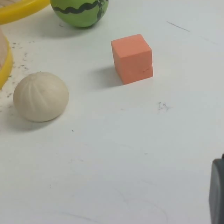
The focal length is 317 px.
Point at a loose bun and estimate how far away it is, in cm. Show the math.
Position in the image: (40, 96)
Opposite edges: (13, 96), (68, 96)
Apparent size = 68 − 13 = 55 px
True size ≈ 4.9 cm
Depth = focal length × true size / apparent size = 317 × 4.9 / 55 = 28.2 cm
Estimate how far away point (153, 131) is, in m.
0.281
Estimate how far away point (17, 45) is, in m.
0.405
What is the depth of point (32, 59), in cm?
37.9
